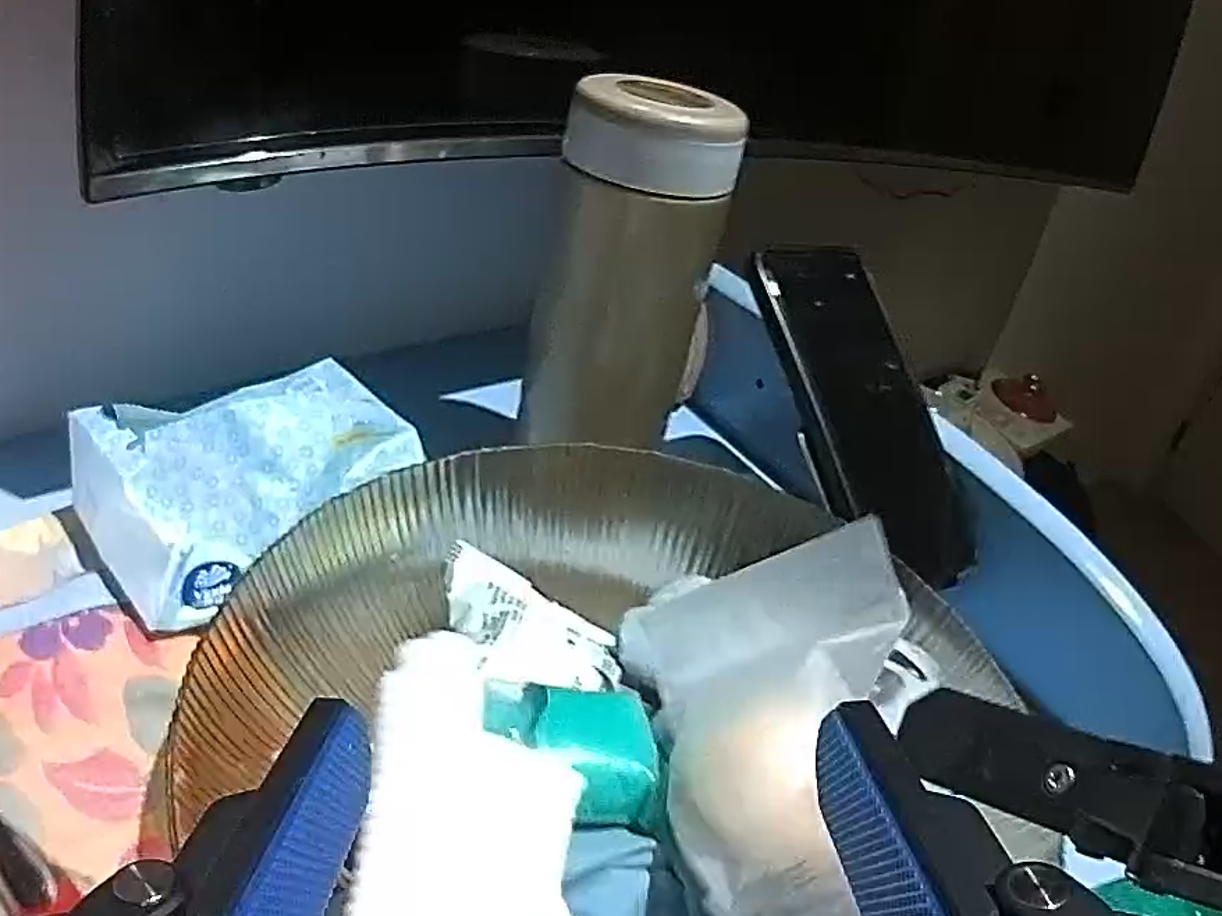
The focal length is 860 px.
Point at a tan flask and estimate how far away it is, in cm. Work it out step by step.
Pixel: (636, 261)
Opposite edges: (550, 253), (706, 281)
Size in pixels = √((706 - 550)² + (281 - 253)²) = 158 px
Actual size ≈ 6.3 cm
Depth = focal length · actual size / size in pixels = 860 · 6.3 / 158 = 34.3 cm
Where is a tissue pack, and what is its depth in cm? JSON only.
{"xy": [234, 496], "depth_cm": 29.4}
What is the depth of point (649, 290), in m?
0.322
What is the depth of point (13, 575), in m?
0.298
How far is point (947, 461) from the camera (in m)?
0.355
